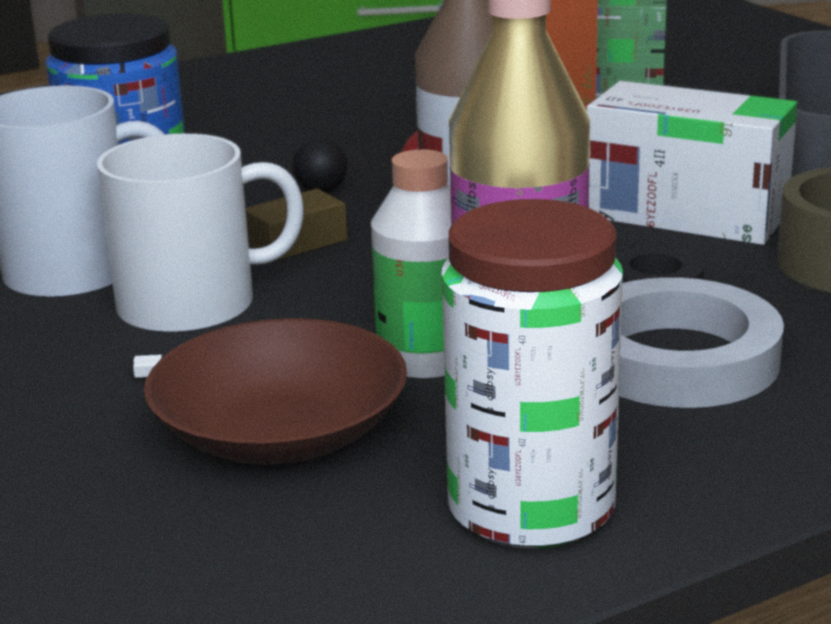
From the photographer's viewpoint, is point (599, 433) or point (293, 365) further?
point (293, 365)

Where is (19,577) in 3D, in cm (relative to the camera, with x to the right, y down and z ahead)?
(-17.8, 11.9, 67.2)

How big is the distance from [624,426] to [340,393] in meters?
0.152

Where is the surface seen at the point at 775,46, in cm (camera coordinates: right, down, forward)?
(33.6, -24.7, 139.5)

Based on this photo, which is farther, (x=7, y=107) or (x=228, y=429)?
(x=7, y=107)

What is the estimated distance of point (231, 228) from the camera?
887 millimetres

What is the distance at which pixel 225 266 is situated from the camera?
891 mm

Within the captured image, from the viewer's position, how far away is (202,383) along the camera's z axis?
801 mm

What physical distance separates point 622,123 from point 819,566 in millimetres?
387

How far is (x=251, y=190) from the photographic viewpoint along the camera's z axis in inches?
43.34

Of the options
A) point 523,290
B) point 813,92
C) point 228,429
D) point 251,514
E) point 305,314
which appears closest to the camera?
point 523,290

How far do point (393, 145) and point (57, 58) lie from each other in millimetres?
284

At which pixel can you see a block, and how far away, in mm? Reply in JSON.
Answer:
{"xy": [315, 227], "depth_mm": 990}

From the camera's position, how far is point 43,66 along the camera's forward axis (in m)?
3.895

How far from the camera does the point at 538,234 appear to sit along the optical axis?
2.101 ft

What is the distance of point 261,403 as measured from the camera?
80.1cm

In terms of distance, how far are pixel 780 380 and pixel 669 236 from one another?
20.7 centimetres

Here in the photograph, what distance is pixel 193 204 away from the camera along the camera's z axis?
863mm
